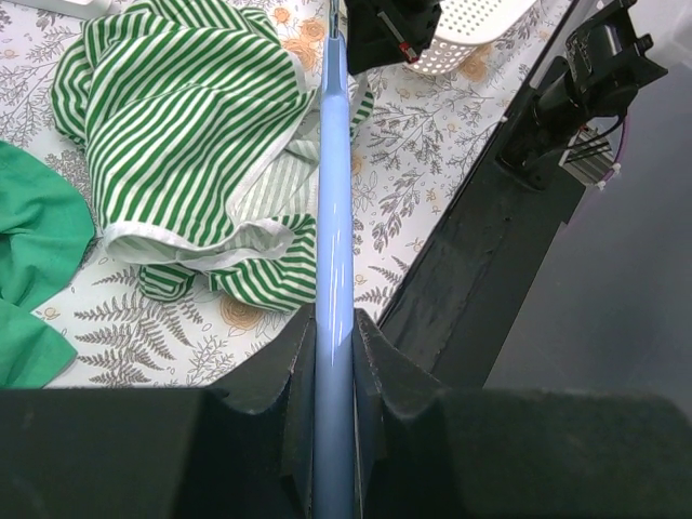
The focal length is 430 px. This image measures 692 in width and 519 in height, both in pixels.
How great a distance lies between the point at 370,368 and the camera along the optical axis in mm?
89

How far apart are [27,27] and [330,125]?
438 millimetres

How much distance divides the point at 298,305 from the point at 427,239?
6.45 inches

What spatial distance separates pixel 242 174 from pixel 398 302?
0.196m

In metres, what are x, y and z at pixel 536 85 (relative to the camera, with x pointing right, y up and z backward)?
(0.258, 0.230, -0.544)

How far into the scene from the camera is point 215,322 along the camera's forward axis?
1.255 feet

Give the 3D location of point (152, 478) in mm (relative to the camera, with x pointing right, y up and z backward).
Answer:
(-13, -15, -29)

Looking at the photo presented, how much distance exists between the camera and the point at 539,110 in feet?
1.663

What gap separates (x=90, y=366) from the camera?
352 millimetres

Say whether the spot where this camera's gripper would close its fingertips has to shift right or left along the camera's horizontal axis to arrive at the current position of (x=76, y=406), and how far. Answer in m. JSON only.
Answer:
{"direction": "left", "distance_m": 0.019}

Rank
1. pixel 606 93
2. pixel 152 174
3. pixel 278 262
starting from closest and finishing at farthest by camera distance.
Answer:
pixel 152 174 < pixel 278 262 < pixel 606 93

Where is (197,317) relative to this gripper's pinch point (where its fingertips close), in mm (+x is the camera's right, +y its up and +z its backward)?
(-125, -30, -231)

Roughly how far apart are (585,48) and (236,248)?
1.280ft

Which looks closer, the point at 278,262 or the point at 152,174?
the point at 152,174

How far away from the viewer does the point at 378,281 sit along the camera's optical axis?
1.402ft

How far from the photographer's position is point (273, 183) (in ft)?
1.336

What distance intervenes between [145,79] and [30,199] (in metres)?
0.145

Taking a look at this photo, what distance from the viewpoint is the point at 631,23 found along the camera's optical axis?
0.383 meters

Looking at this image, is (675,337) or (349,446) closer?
(349,446)

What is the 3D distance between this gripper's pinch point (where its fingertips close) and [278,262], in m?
0.239

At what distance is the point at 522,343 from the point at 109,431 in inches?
18.52

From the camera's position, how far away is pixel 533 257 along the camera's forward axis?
0.475 meters

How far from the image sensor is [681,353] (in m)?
0.484

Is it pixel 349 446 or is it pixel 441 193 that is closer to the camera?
pixel 349 446

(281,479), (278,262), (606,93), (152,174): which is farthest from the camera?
(606,93)

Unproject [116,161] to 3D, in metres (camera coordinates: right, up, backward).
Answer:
(-0.169, 0.078, -0.322)

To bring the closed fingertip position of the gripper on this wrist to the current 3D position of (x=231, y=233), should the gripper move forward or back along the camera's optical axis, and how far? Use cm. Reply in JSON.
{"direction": "forward", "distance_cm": 18.9}
